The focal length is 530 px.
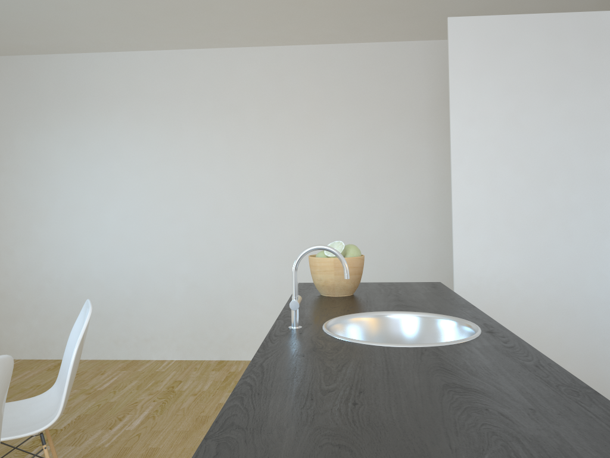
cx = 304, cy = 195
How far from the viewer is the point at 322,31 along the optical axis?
4.24 m

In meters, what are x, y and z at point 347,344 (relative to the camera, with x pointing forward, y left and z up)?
(1.19, -0.10, -0.34)

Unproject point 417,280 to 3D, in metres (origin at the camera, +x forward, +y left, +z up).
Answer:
(4.43, -0.94, -0.71)

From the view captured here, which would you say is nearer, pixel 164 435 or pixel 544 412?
pixel 544 412

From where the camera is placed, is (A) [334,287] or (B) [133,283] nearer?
(A) [334,287]

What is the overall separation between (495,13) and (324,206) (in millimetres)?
1991

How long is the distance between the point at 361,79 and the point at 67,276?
309cm

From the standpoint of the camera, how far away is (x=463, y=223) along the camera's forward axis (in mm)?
3088

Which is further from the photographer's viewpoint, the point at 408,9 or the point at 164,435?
the point at 408,9

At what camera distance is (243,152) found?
4567 mm

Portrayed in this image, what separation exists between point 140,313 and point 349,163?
7.31ft

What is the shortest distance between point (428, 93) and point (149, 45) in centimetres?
242

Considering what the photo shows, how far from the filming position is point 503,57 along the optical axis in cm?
310

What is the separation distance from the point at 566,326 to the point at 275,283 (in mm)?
2299

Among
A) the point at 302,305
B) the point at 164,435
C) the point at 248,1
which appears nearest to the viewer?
the point at 302,305

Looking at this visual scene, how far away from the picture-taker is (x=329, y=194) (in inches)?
177

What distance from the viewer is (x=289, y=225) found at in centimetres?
452

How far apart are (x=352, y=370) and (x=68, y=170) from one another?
4309mm

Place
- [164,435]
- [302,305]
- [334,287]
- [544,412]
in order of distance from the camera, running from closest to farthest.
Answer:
[544,412] → [302,305] → [334,287] → [164,435]

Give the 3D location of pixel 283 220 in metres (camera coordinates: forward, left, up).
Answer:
(4.53, 0.18, -0.21)

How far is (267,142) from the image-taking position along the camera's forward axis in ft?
15.0

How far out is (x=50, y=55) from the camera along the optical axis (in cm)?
472

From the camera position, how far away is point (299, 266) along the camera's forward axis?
4503 millimetres
